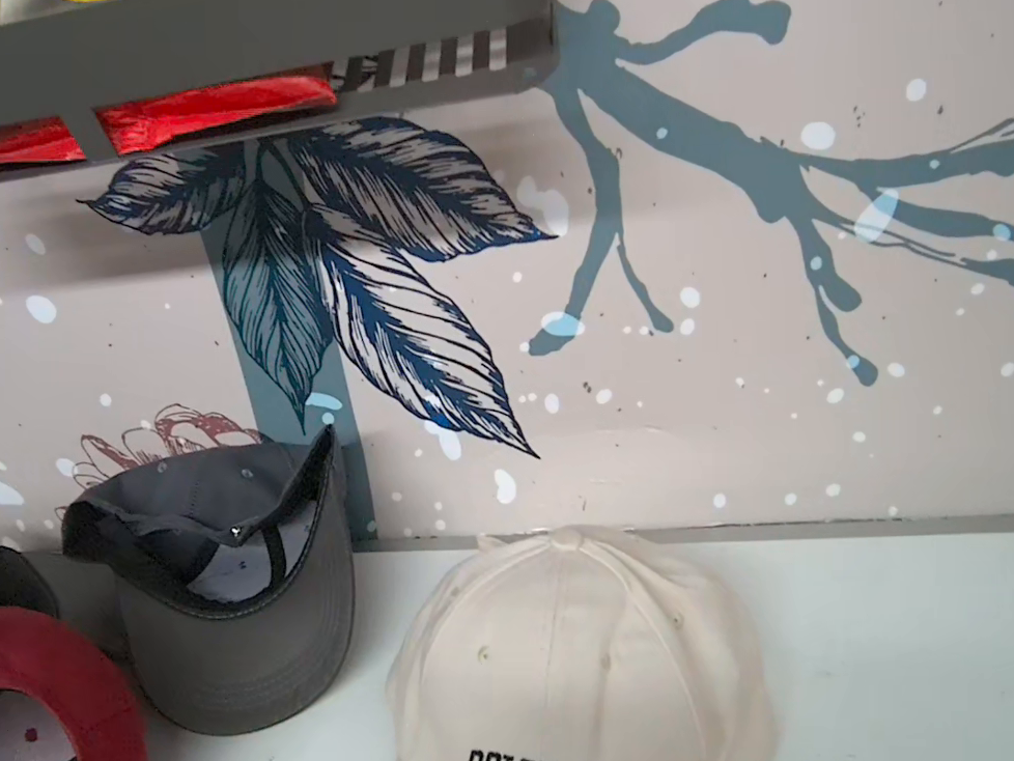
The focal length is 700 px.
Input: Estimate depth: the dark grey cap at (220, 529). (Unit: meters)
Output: I'd estimate 0.536 meters.
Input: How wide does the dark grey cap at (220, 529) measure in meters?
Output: 0.165 meters
